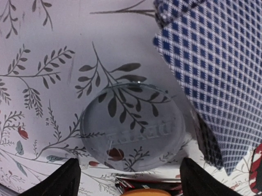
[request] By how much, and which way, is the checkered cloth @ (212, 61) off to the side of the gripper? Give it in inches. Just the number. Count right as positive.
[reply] +1.1
